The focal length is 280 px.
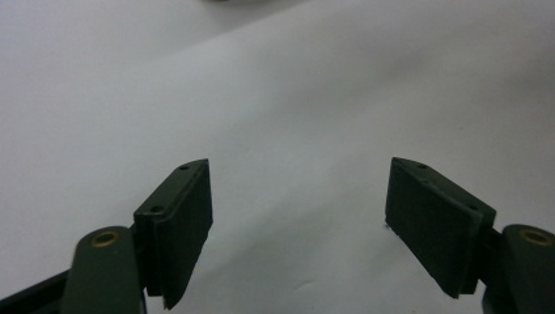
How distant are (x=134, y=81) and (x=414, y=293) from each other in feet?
0.613

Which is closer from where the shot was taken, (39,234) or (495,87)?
(39,234)

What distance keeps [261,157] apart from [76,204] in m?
0.092

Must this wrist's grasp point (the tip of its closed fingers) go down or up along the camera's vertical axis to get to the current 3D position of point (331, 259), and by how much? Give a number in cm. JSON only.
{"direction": "down", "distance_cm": 3.7}

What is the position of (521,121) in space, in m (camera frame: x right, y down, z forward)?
(0.136, -0.020, 0.155)

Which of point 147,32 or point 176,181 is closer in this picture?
point 176,181

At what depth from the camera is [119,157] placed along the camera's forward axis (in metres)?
0.148

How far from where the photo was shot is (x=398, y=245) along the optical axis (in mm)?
123

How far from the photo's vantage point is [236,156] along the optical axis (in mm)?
147

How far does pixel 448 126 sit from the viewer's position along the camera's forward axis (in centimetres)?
15.4

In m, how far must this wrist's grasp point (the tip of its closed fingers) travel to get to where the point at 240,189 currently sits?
0.039

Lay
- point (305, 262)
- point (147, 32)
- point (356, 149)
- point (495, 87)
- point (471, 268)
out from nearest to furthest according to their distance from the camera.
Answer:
point (471, 268) → point (305, 262) → point (356, 149) → point (495, 87) → point (147, 32)

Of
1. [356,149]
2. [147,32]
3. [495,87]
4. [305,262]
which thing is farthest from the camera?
[147,32]

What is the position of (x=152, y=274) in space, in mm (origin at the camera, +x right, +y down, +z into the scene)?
(-29, 28, 67)

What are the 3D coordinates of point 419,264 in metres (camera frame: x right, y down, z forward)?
(0.061, 0.046, 0.119)

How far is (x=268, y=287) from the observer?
116 mm

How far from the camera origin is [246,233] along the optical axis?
0.127 metres

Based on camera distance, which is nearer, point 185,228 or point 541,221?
point 185,228

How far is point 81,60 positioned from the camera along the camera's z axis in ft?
0.609

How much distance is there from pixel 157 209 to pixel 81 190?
0.097 m

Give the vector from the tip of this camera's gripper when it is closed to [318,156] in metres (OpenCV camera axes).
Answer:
(0.011, -0.007, 0.034)

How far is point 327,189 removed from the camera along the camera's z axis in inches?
5.40

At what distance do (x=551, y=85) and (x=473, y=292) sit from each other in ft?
0.556

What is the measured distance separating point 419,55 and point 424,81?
0.91 inches

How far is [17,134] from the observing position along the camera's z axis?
15.6 centimetres

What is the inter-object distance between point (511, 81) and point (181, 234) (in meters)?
0.204

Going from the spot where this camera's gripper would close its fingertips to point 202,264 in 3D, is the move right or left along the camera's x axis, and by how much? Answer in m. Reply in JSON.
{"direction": "left", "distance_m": 0.042}
